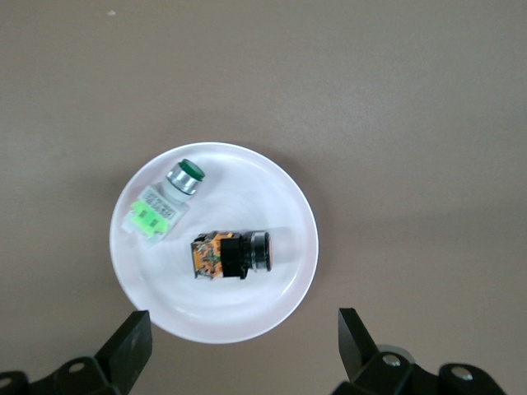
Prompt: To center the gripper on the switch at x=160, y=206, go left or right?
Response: left

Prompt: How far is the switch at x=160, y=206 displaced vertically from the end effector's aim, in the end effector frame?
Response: up by 4.2 centimeters

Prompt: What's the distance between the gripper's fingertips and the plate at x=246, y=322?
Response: 15.2 centimeters

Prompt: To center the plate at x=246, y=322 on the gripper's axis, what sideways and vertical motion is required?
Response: left by 0.6 centimeters; down by 7.4 centimeters

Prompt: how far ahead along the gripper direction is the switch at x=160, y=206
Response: 10.8 centimeters

